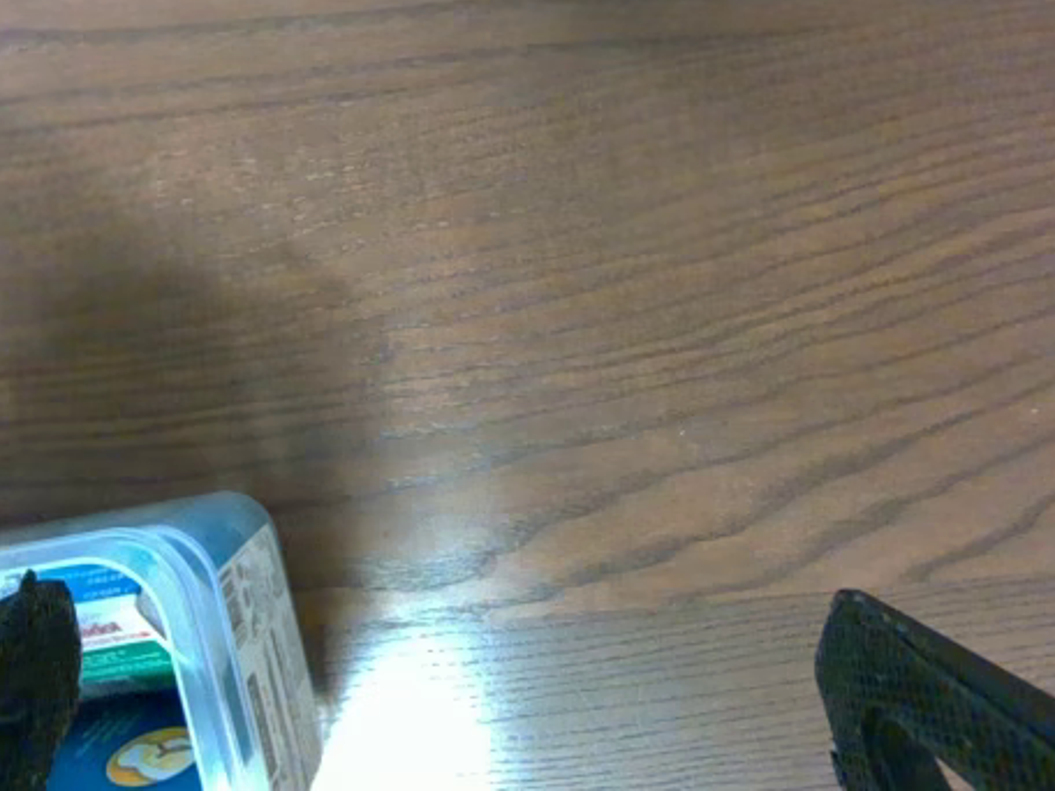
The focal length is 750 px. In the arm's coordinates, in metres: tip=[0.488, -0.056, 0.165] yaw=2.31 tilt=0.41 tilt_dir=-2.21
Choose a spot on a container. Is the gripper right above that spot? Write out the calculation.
Container: at (167, 567)
Spot straight below the gripper: (489, 459)
Error right in the picture ≈ -0.077 m
Error up in the picture ≈ -0.016 m
Picture right, in the arm's axes = (cos(yaw), sin(yaw)) = (cos(2.31), sin(2.31)) = (-0.674, 0.739)
Picture up, in the arm's axes = (-sin(yaw), cos(yaw)) = (-0.739, -0.674)
Move = error right * picture right + error up * picture up = -0.077 * (-0.674, 0.739) + (-0.016) * (-0.739, -0.674) = (0.064, -0.046) m
New position = tip + move = (0.488, -0.056) + (0.064, -0.046) = (0.552, -0.102) m
Distance to move = sqrt(0.064^2 + (-0.046)^2) = 0.079 m
Lined up (within 0.02 m)? 0.079 >= 0.02, so no
